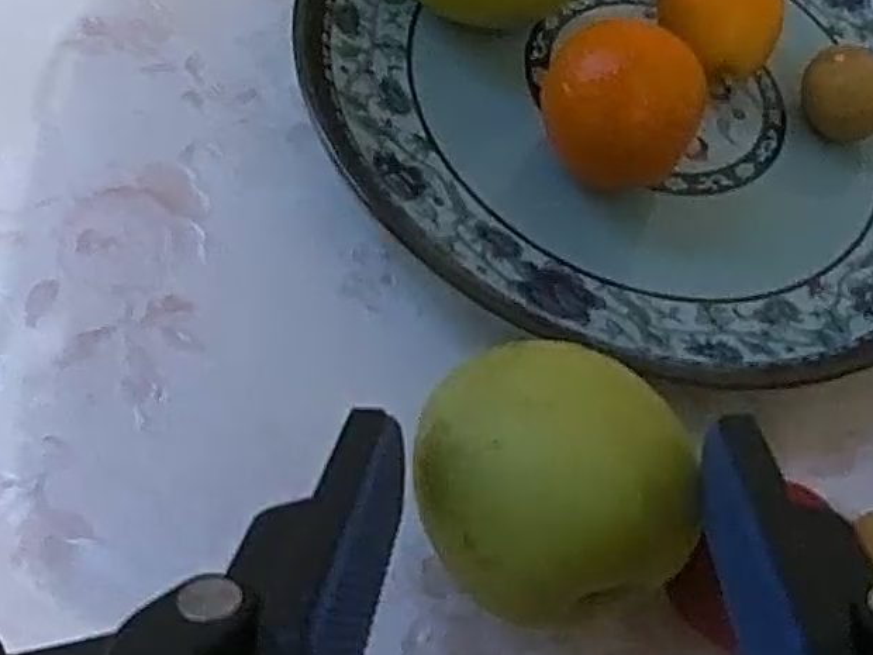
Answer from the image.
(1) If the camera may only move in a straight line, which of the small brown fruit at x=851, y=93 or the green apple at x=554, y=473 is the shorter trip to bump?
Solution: The green apple.
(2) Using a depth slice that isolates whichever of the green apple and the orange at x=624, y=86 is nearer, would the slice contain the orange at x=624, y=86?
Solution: No.
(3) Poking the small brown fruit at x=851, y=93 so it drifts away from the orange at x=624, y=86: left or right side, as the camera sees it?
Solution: Left.
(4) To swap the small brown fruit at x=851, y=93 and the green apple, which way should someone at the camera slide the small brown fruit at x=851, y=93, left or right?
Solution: Left.
